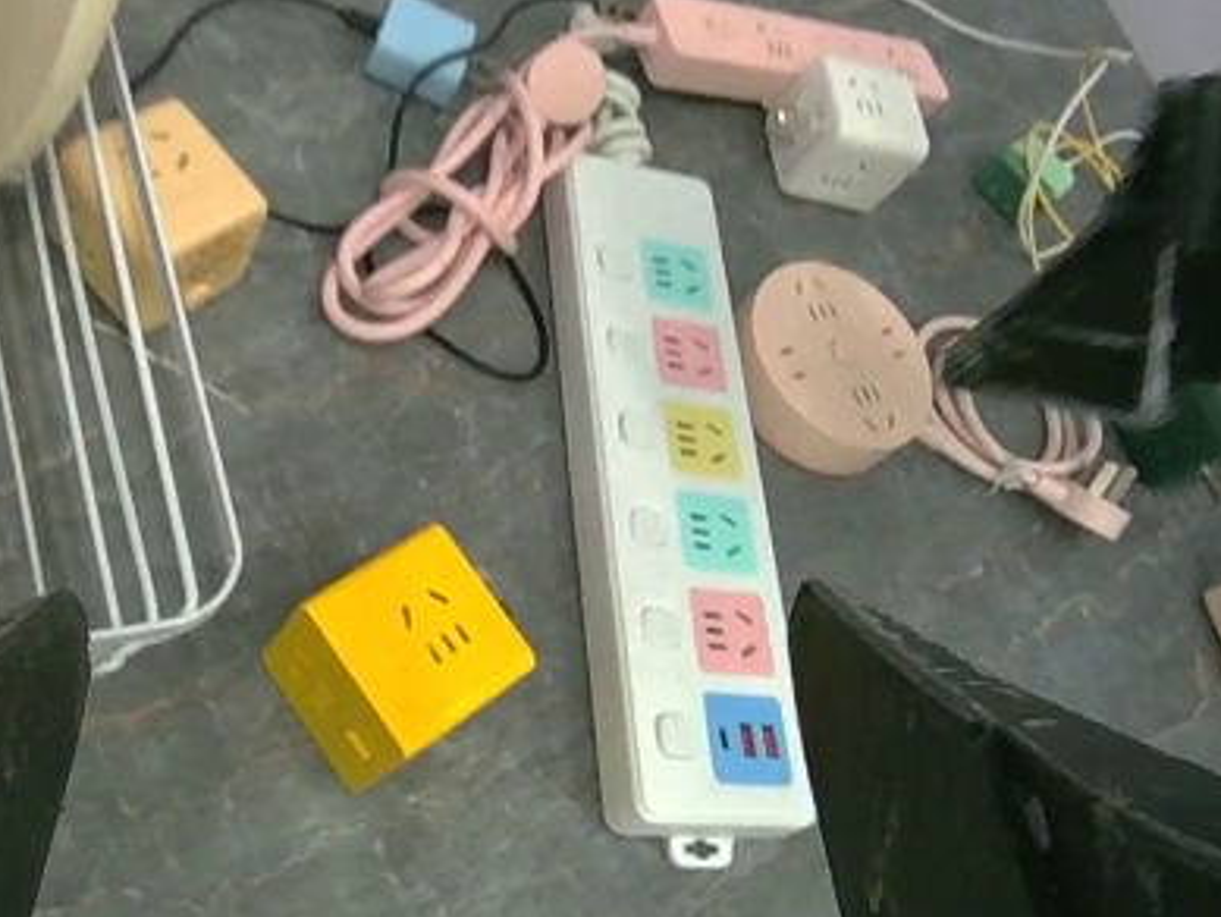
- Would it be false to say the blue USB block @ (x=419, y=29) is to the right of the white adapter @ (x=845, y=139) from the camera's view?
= yes
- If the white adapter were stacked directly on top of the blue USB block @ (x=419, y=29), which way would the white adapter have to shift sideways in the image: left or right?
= left
